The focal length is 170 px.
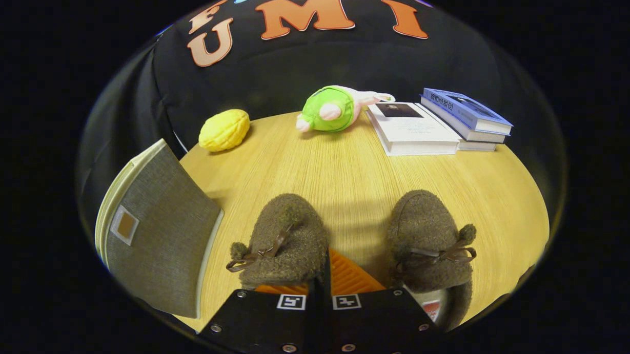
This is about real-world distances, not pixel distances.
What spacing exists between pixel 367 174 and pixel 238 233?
0.787 feet

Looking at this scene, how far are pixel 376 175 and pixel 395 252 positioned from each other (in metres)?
0.173

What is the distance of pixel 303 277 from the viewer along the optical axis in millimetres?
89

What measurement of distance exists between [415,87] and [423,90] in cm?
3.6

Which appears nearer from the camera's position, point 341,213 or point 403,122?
point 341,213

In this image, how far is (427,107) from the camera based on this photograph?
0.390m

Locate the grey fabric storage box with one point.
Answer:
[159, 236]

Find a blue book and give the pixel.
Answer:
[467,113]

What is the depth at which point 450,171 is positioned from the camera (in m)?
0.236

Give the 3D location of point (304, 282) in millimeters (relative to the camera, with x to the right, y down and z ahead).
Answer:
(-7, 76, 87)

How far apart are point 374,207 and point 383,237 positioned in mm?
55

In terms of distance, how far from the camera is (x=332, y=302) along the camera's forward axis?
5.9 centimetres

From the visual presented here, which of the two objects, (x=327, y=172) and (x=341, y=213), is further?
(x=327, y=172)

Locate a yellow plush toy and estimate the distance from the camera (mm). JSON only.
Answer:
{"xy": [224, 129], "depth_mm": 394}

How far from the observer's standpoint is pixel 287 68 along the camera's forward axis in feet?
1.720

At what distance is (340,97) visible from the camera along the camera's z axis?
0.305 metres

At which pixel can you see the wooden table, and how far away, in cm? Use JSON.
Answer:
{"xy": [346, 169], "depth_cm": 29.3}

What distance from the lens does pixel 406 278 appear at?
0.095 metres

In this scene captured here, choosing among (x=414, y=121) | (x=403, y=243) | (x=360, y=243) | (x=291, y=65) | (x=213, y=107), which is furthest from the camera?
(x=213, y=107)

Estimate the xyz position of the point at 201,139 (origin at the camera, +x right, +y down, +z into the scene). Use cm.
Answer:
(-32.9, -12.6, 39.5)

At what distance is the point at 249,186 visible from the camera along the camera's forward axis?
31.3cm
